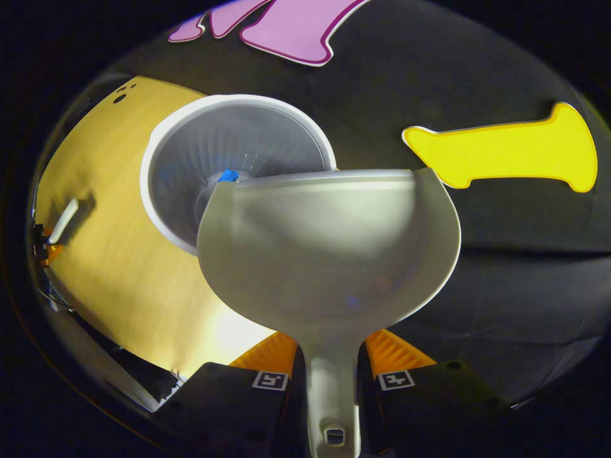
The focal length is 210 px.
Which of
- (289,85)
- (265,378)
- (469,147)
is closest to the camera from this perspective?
(265,378)

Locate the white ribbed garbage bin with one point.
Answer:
(176,190)

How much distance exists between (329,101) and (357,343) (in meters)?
0.307

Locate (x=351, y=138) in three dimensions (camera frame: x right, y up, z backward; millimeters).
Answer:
(70, 164, -291)

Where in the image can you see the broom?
[63, 221]

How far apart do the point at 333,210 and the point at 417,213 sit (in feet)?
0.246

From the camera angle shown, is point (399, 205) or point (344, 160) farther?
point (344, 160)

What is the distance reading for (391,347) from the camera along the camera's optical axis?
3.56 inches

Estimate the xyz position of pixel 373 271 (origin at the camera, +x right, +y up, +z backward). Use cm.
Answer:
(5.6, -4.0, -15.7)

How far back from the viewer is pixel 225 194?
0.186 meters

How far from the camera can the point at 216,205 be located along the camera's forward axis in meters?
0.175

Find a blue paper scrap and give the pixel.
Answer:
(230, 175)

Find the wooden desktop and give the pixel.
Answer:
[112,273]

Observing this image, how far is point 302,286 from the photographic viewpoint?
162 mm

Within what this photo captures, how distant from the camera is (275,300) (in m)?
0.157

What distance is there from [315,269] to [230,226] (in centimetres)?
9.1

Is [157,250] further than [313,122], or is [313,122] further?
[157,250]

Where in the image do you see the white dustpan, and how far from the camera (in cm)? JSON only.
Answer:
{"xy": [330, 248], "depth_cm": 17.1}

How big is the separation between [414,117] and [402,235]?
0.164 m

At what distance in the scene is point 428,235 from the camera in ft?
0.482

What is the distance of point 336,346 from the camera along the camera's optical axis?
9.9 centimetres

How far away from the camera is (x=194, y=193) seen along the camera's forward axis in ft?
0.886
